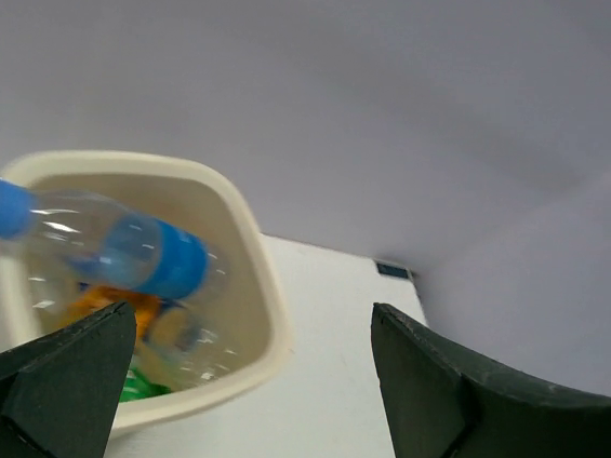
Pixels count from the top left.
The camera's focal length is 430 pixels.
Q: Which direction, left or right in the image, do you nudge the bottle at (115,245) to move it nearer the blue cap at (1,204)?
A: left
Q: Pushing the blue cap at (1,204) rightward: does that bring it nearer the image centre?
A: yes
